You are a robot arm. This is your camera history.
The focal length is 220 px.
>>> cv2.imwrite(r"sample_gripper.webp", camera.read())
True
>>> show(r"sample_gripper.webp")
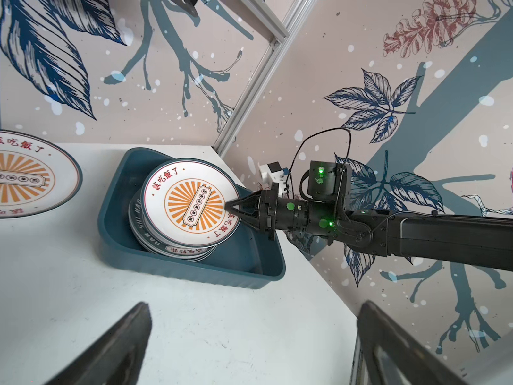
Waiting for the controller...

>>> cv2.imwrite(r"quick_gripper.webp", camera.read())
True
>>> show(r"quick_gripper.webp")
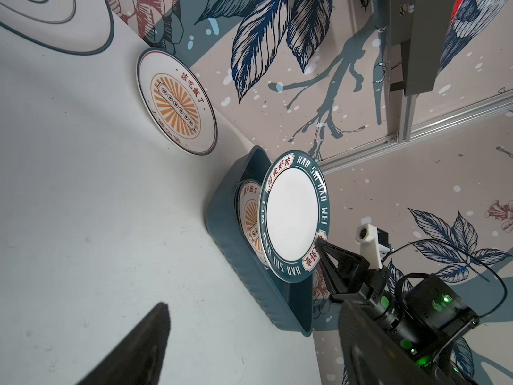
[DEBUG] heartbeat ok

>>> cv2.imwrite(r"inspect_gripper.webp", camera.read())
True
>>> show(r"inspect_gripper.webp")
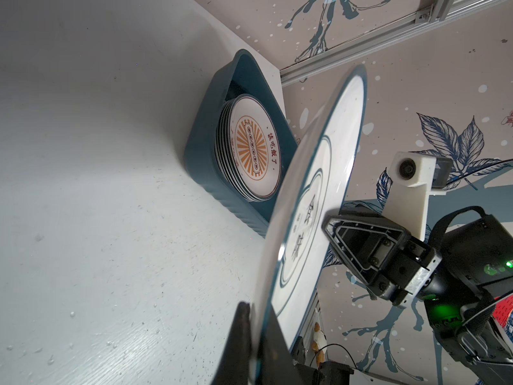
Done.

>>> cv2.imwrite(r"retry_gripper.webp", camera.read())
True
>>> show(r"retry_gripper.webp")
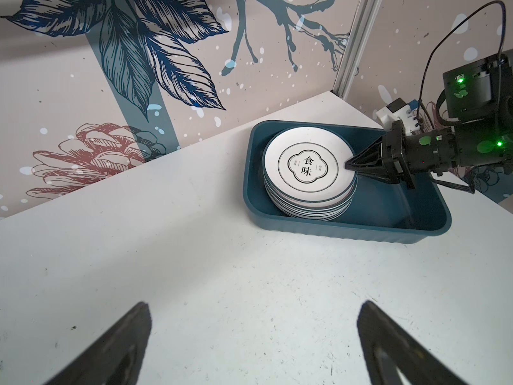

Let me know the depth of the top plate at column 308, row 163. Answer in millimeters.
446
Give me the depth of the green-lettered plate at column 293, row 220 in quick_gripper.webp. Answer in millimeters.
340
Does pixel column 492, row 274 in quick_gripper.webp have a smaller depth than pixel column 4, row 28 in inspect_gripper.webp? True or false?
false
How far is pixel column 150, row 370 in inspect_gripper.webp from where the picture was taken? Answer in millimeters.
250
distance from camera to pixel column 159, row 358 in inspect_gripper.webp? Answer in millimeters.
259
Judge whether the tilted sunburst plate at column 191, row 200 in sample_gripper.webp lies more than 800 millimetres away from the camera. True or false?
false
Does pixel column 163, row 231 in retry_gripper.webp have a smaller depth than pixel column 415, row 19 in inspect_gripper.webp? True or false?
true
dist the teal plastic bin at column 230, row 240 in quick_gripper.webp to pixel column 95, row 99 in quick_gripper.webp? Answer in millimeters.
249
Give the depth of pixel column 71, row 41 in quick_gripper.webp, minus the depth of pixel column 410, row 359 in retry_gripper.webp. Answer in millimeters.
178
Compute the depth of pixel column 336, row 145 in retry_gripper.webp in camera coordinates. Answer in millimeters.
458
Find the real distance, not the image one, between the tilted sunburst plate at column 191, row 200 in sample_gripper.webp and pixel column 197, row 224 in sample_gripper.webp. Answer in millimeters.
47
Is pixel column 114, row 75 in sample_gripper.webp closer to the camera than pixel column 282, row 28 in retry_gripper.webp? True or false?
true
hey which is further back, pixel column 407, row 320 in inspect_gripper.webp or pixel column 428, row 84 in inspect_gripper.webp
pixel column 407, row 320 in inspect_gripper.webp
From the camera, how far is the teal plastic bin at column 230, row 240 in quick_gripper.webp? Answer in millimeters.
347
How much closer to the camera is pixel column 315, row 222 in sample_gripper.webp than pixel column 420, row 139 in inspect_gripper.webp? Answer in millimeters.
225
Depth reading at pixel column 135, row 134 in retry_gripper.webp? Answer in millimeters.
465
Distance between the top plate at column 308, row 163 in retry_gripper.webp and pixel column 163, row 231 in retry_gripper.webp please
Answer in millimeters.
310
